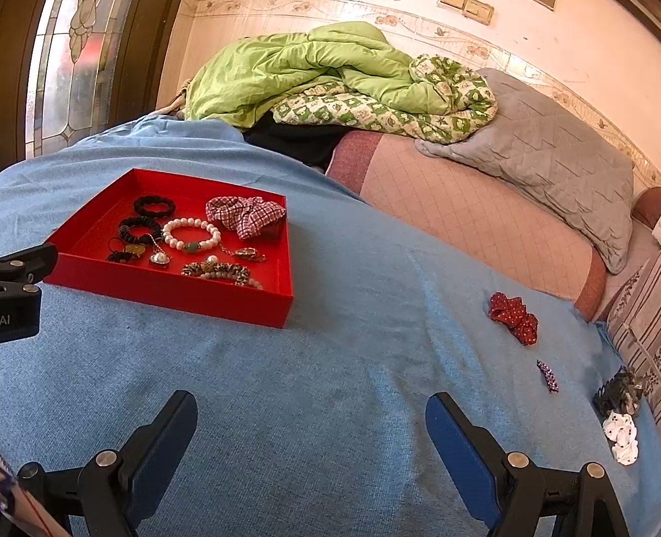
Input: Estimate the distance from the camera to the green quilt at column 317, row 77. Round it. Reply in plain English.
Output: That's 74 cm.
Input: How much distance separates the camera from the red scrunchie at column 514, row 317? Round it. Reply in plain English.
Output: The camera is 38 cm from the red scrunchie at column 514, row 317.
Input: Which lies at a shorter distance from the camera: the red tray at column 197, row 293 or the pink bedspread at column 468, row 213? Reply in plain English.
Output: The red tray, it seems.
Input: Distance from camera: which is greater, the blue cloth at column 343, row 414 or the grey pillow at column 544, row 153? Reply in plain English.
Output: The grey pillow is the more distant one.
Input: Tell me the distance from the viewpoint to point column 310, row 254. Round it. Reply in plain English.
Output: About 39 cm from the camera.
